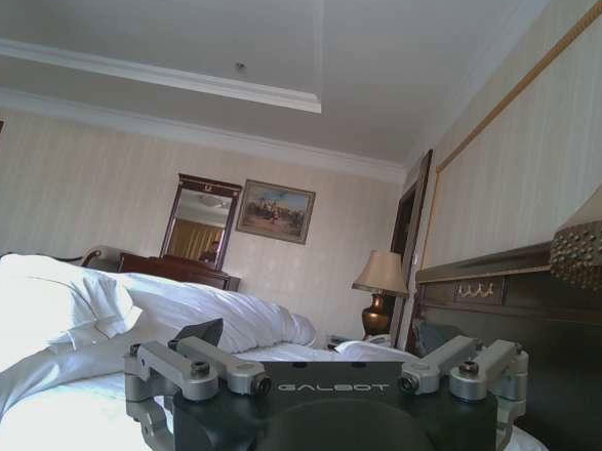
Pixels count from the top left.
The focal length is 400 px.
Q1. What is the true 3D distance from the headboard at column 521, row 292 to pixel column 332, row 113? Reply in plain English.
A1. roughly 2.7 metres

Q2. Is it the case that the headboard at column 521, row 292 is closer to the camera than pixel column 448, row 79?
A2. Yes.

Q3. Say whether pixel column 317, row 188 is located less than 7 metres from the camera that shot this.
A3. Yes.

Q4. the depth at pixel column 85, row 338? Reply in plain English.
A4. Maybe 0.8 metres.

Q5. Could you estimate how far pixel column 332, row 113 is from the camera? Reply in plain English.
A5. About 3.6 metres from the camera.

